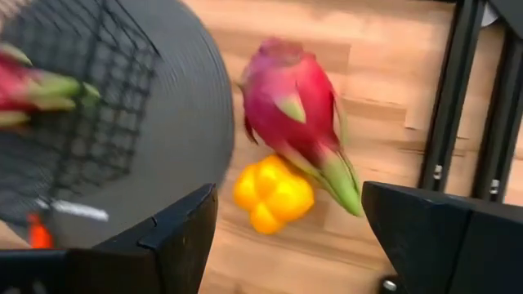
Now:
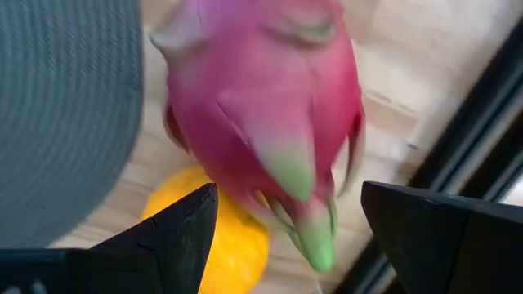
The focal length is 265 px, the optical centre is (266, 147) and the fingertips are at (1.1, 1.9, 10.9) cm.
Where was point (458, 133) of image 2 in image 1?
[441, 110]
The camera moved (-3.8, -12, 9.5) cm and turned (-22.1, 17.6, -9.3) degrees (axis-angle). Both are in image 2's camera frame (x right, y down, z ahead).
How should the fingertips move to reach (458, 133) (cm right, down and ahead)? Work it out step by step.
Match in image 1: (441, 110)
Lens distortion: small
With the camera's turn undone = (441, 110) rotated by (22.1, -17.6, 9.3) degrees = (364, 31)
Parallax in y = 31 - 133 = -102 px
Pixels from centre = 31 - 147 = -116 px
Depth = (focal length * move down - pixels from centre * move ahead) / parallax = (265 * (-12) - (-116) * 9.5) / (-102) = (-3180 - (-1102)) / (-102) = -2078 / (-102) = 20.4 cm
Right of the camera ~ 15.0 cm
Down from the camera ~ -1.1 cm
From the fingertips = (right, down, depth) - fingertips = (15.0, -1.1, 20.4) - (1.1, 1.9, 10.9) = (13.9, -3.0, 9.5) cm
Between the fingers? no
